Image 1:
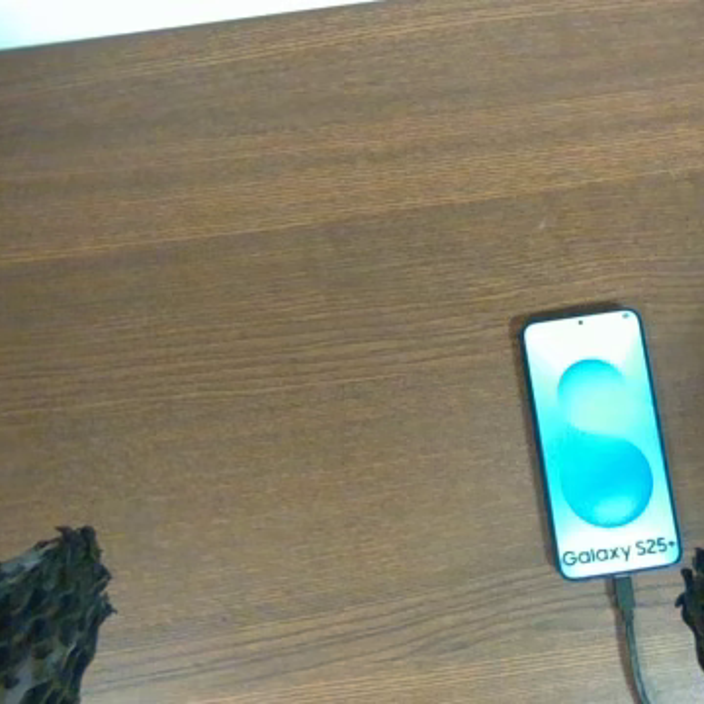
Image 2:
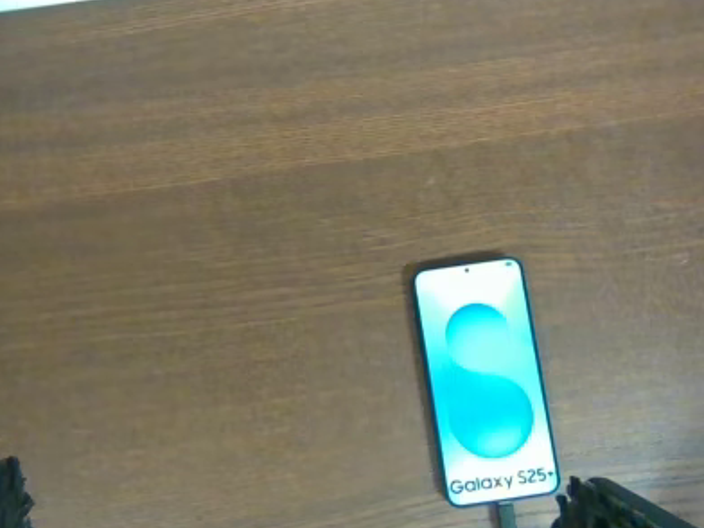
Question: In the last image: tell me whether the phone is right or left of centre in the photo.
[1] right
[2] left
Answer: [1] right

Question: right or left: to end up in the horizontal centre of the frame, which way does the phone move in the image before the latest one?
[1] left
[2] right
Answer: [1] left

